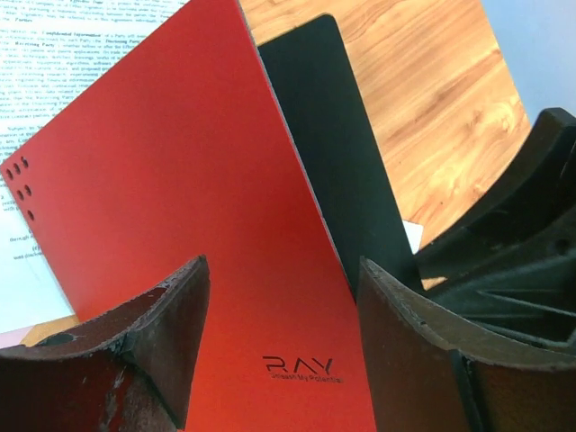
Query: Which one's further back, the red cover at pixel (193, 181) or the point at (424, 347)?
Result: That would be the red cover at pixel (193, 181).
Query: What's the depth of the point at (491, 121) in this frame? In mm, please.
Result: I'd say 532 mm.
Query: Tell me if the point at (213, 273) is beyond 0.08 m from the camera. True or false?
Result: True.
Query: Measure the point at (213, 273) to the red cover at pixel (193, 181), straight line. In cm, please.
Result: Approximately 4.4 cm.
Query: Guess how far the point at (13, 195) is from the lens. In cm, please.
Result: The camera is 26.8 cm from the point at (13, 195).
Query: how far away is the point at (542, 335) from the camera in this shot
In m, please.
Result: Somewhere near 0.202 m.
